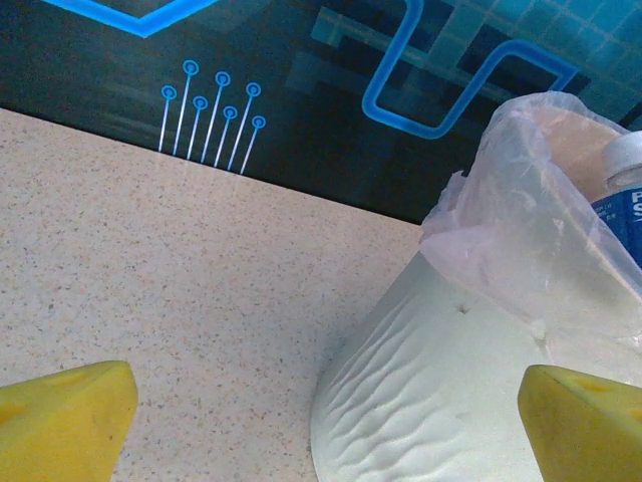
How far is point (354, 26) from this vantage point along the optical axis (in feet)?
1.39

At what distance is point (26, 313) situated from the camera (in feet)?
1.06

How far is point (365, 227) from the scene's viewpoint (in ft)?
1.92

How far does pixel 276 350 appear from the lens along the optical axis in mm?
395

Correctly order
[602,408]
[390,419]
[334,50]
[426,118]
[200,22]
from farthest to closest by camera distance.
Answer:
[426,118] > [334,50] > [200,22] > [390,419] > [602,408]

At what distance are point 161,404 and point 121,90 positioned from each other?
13.93 inches

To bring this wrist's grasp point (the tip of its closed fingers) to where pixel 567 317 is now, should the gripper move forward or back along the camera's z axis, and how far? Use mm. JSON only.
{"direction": "forward", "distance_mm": 43}

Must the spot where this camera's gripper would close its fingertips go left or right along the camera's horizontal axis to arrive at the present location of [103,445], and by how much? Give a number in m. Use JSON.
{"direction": "left", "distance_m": 0.047}

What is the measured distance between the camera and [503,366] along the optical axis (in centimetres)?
16.7

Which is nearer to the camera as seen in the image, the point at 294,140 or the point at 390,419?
the point at 390,419

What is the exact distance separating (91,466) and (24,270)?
34.6cm

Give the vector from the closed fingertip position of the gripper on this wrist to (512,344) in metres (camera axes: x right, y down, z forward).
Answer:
(0.077, 0.009, 0.066)

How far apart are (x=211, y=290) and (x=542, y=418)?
0.36m

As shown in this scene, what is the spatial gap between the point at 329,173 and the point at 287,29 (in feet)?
0.66

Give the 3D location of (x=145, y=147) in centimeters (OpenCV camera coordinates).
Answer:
(-23.0, -12.3, 51.1)

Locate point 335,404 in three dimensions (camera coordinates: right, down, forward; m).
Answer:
(0.012, 0.132, 0.315)

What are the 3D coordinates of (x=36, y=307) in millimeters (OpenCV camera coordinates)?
(-243, 57, 330)

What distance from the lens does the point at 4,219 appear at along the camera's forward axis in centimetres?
36.9

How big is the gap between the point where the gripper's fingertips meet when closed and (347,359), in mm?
226

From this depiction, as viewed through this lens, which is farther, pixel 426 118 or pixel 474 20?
pixel 426 118

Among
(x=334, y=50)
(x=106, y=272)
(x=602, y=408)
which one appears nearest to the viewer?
(x=602, y=408)

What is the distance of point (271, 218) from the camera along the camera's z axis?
516 mm

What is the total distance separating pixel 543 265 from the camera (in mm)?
141

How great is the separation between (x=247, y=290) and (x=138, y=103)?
10.37 inches

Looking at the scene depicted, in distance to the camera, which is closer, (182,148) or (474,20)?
(474,20)

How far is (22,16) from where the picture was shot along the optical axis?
0.39m

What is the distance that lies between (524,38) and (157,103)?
437 millimetres
